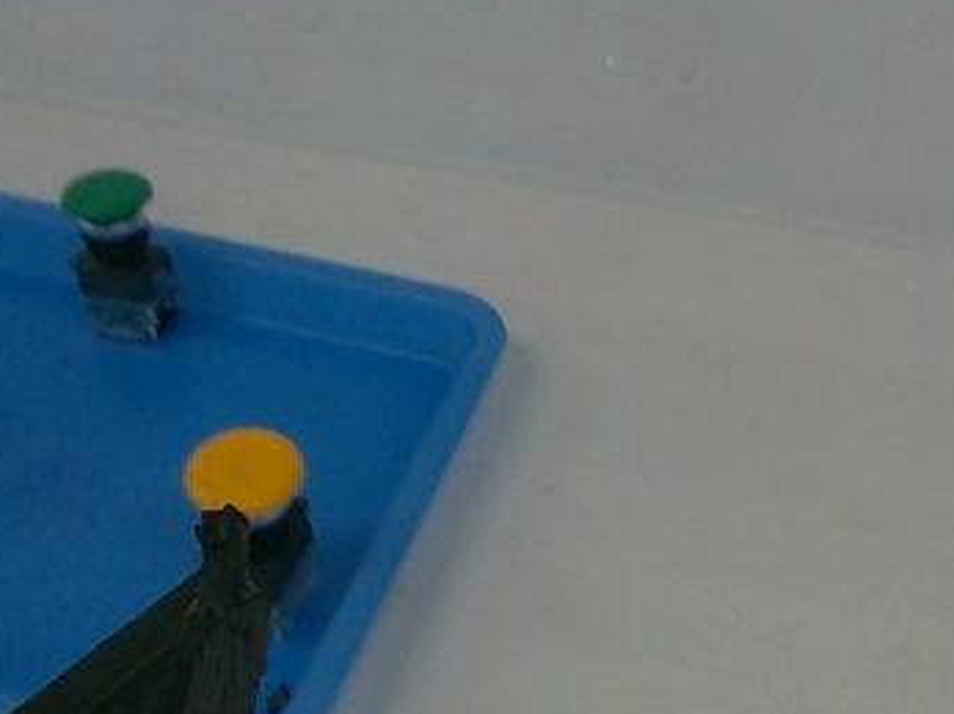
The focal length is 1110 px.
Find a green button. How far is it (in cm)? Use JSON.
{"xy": [106, 197], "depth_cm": 47.1}
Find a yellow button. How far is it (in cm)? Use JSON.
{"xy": [252, 470], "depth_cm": 36.1}
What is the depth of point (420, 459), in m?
0.432
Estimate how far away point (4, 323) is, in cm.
51.3
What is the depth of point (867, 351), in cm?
56.3
